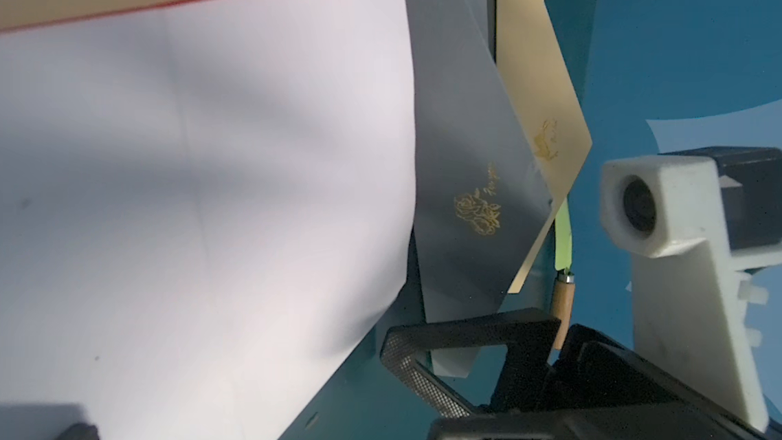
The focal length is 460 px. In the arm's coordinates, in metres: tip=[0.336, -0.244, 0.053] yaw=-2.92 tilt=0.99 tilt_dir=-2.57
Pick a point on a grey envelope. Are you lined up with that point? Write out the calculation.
Grey envelope: pixel (481, 191)
Going straight down, the gripper lands at: (200, 355)
Gap right in the picture: about 0.121 m
Gap up in the picture: about 0.020 m
Picture right, in the arm's axes = (cos(yaw), sin(yaw)) = (cos(-2.92), sin(-2.92)) = (-0.976, -0.220)
Picture up, in the arm's axes = (-sin(yaw), cos(yaw)) = (0.220, -0.976)
Move = gap right * picture right + gap up * picture up = 0.121 * (-0.976, -0.220) + 0.020 * (0.220, -0.976) = (-0.114, -0.046) m
Target = tip + move = (0.336, -0.244) + (-0.114, -0.046) = (0.222, -0.290) m
Distance to move = sqrt((-0.114)^2 + (-0.046)^2) = 0.123 m
Lined up (within 0.02 m)? 0.123 >= 0.02, so no
